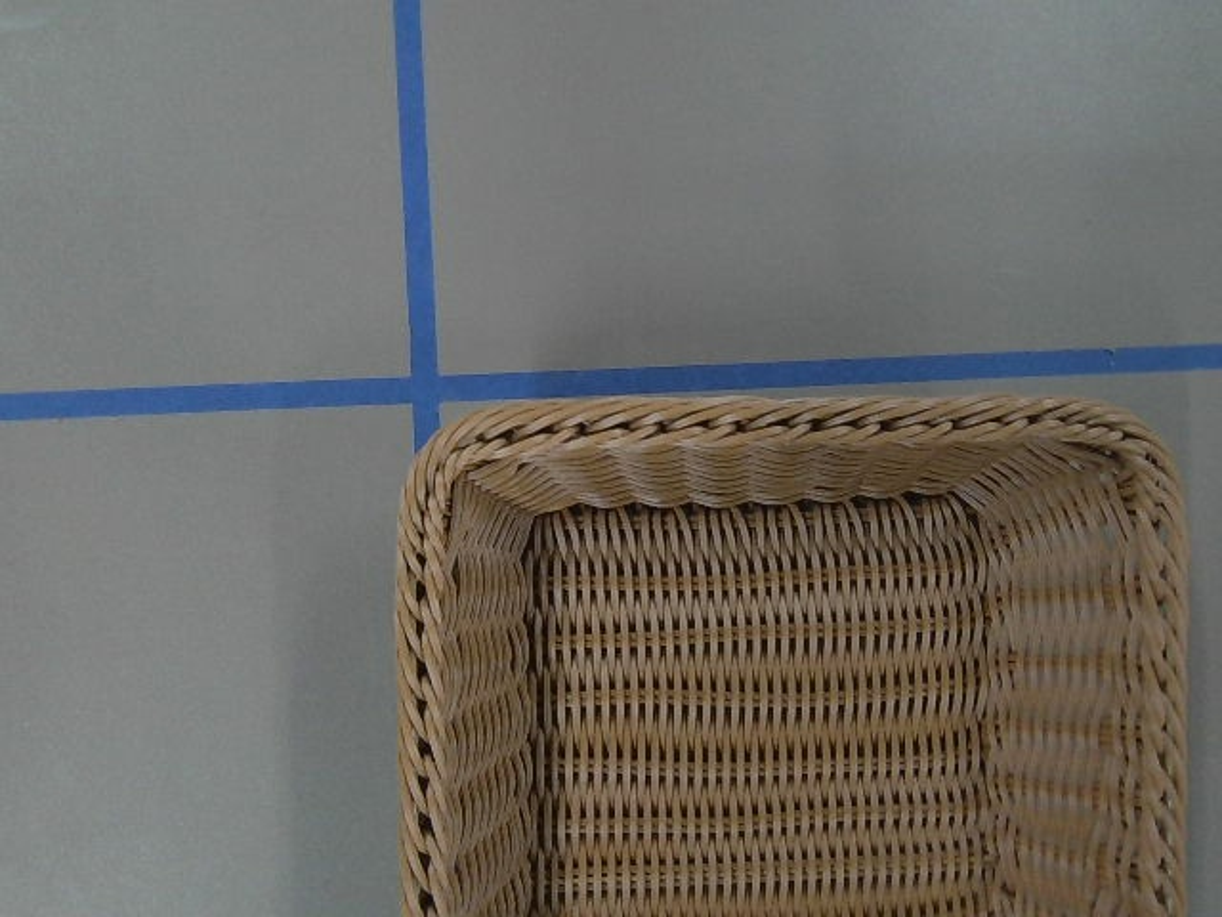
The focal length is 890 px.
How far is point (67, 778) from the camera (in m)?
0.328
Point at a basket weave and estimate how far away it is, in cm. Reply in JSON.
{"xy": [745, 654], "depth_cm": 32.4}
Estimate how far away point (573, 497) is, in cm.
31.7
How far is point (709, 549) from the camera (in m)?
0.328
